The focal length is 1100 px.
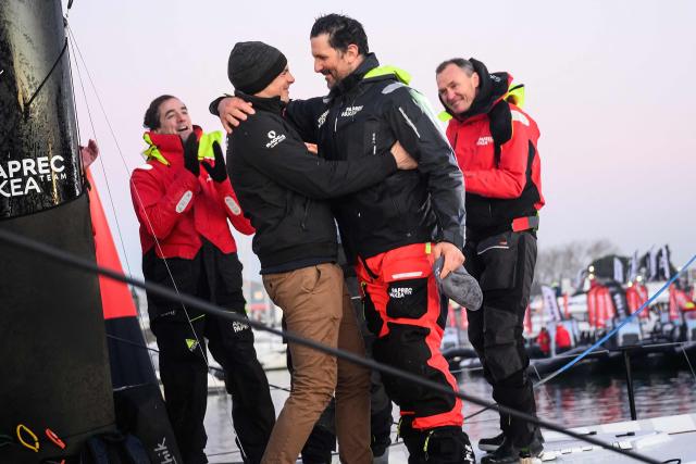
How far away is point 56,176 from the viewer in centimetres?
401

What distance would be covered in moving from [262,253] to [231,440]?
14367 millimetres

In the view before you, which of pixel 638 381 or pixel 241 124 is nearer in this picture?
pixel 241 124

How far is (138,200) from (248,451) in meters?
1.30

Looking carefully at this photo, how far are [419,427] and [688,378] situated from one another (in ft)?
92.4

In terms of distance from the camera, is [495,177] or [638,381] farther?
[638,381]

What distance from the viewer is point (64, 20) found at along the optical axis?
13.9 ft

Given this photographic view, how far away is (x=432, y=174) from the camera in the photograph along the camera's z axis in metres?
3.91

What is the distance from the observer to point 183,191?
5129 mm

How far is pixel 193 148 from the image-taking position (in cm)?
524

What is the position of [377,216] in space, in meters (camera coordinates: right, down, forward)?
(0.11, -0.05, 3.94)

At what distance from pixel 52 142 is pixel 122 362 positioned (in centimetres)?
207

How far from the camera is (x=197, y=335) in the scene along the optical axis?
5082 millimetres

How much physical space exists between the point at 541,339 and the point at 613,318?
7.16m

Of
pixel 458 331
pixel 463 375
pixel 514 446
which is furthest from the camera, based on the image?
pixel 458 331

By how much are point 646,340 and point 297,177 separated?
55530 millimetres

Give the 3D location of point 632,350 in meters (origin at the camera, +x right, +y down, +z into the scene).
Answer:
(1.54, 0.64, 5.98)

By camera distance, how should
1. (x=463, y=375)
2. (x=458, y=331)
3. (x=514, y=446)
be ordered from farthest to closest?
(x=458, y=331)
(x=463, y=375)
(x=514, y=446)

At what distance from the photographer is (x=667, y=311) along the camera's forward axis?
69.2 meters

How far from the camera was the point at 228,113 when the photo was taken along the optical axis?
13.2 feet

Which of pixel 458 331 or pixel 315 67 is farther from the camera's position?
pixel 458 331

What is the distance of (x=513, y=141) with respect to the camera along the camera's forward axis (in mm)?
5062

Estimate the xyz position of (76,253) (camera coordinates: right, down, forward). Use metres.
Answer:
(-0.99, 0.08, 4.02)
